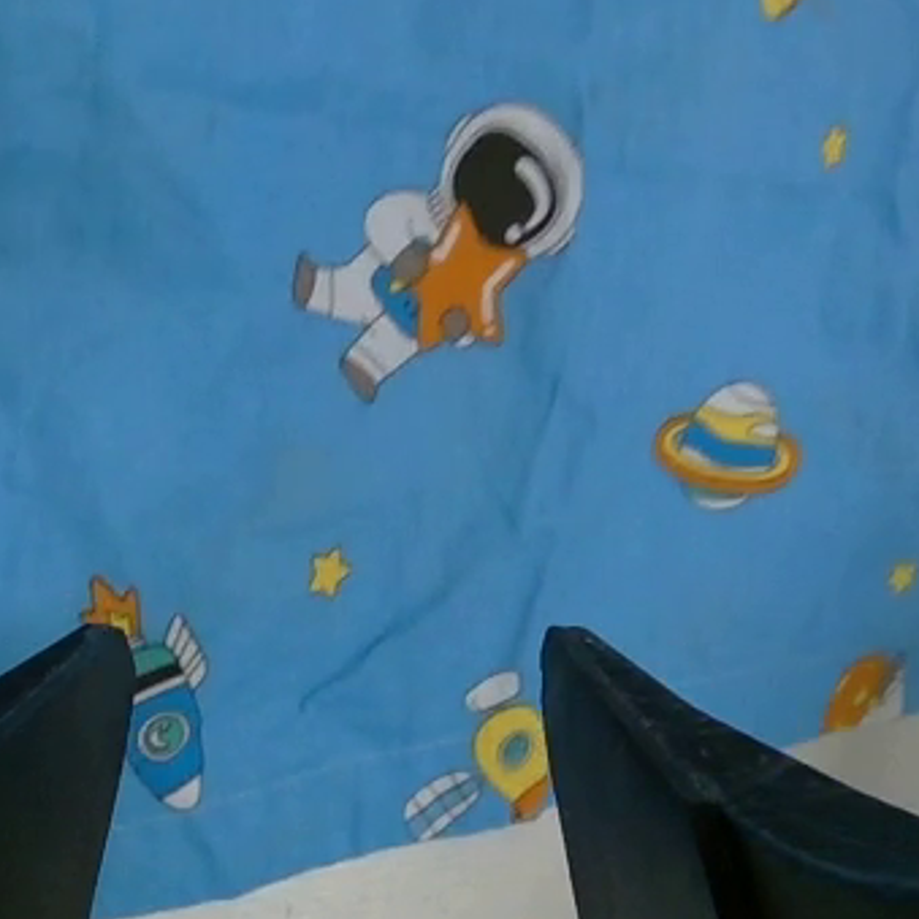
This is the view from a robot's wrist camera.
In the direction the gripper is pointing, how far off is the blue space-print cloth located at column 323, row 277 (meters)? 0.10
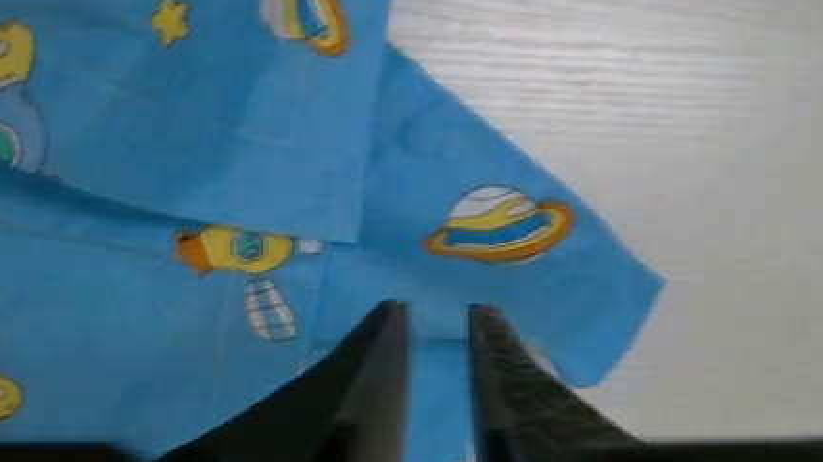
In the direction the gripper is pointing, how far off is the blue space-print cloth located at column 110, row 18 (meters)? 0.13
